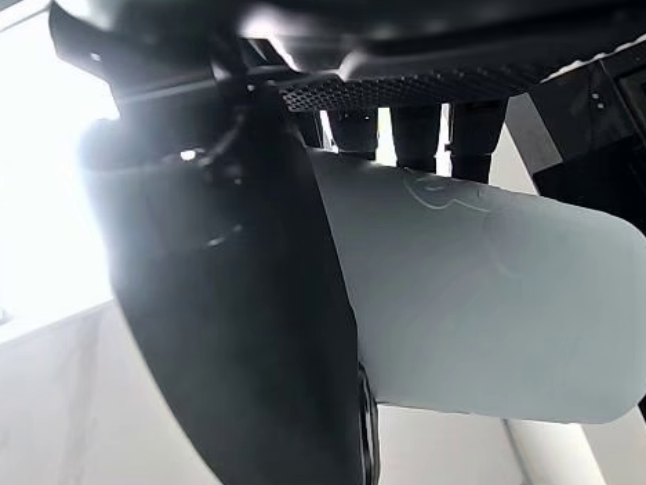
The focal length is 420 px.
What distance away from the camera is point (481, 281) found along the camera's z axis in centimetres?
9.2

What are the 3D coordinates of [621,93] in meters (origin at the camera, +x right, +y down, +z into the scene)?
(0.242, -0.121, 0.312)

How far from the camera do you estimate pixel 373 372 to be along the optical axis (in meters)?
0.087

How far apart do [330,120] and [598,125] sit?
0.295 meters

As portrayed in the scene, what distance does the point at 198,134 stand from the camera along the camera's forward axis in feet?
0.190

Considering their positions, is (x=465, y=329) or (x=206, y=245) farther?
(x=465, y=329)

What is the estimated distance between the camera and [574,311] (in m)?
0.097

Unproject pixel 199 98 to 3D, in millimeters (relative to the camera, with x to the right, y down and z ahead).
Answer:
(-16, -19, 56)

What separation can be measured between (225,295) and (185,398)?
0.060 ft

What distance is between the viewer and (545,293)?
95mm

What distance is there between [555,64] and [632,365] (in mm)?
85

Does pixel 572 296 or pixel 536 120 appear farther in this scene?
pixel 536 120

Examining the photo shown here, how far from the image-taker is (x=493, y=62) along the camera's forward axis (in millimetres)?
56

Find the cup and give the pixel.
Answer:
[490,300]

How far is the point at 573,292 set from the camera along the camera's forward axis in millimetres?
97

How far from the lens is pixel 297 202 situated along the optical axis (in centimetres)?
6.4

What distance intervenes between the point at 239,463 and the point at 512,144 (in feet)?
0.956
